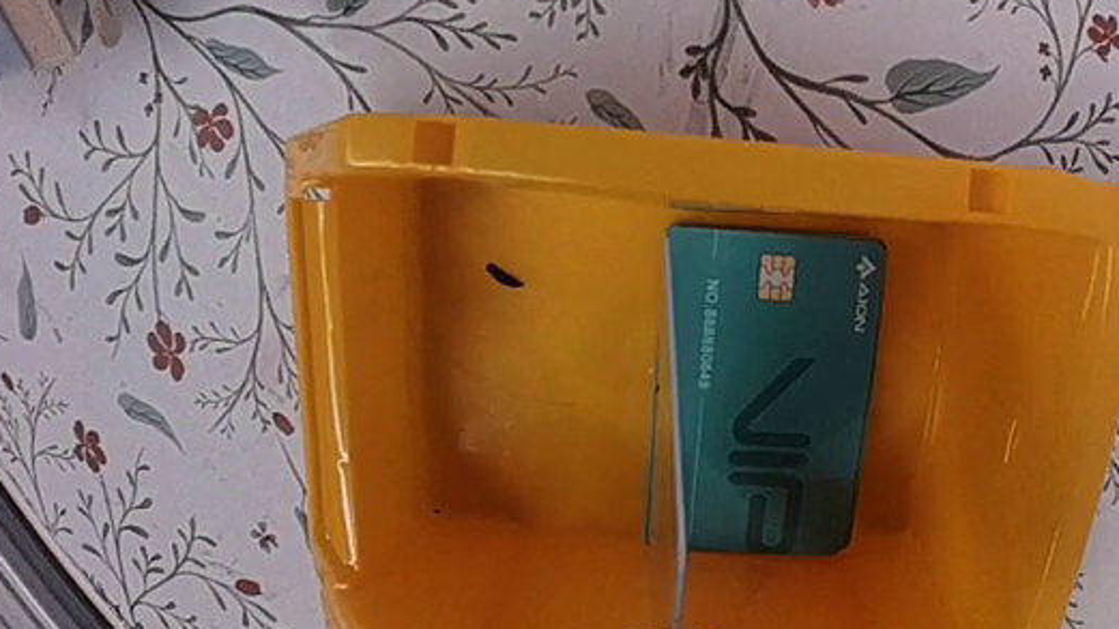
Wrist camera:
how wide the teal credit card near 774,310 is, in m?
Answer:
About 0.050 metres, judging by the image.
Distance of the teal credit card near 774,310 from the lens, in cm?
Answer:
That's 17.6 centimetres.
